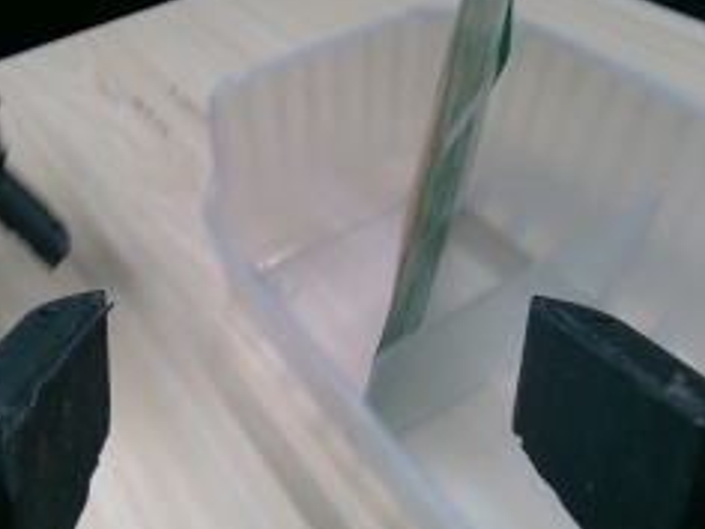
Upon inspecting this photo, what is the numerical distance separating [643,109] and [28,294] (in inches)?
10.34

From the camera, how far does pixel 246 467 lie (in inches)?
9.11

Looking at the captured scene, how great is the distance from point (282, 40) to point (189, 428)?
30.1 cm

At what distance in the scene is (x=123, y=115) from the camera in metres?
0.39

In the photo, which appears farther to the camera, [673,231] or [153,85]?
[153,85]

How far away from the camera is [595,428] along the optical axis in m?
0.09

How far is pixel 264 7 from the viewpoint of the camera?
484mm

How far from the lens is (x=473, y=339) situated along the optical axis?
0.23m

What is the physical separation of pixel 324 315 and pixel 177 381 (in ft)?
0.23

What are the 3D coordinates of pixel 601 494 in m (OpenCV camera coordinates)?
(0.031, 0.029, 0.086)

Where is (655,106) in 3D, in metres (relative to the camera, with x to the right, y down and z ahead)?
(0.102, -0.054, 0.241)

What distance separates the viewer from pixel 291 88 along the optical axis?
259mm

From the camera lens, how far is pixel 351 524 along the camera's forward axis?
220 millimetres

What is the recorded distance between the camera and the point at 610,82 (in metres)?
0.25

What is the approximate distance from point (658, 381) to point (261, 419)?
185 mm

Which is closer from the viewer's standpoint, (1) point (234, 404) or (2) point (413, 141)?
(1) point (234, 404)

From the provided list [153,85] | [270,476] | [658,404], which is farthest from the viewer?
[153,85]

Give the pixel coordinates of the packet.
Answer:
(455, 138)
